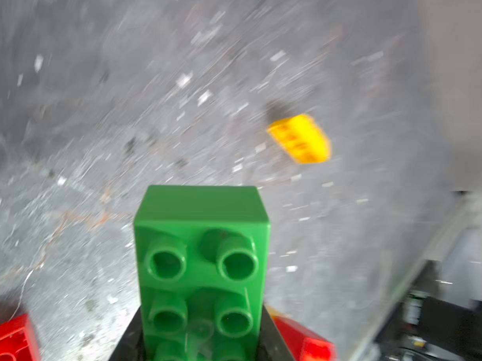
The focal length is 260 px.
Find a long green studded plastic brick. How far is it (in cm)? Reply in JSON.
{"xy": [201, 227], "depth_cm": 5.9}
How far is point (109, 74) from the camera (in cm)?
20.5
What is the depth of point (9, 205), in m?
0.173
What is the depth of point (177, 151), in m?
0.232
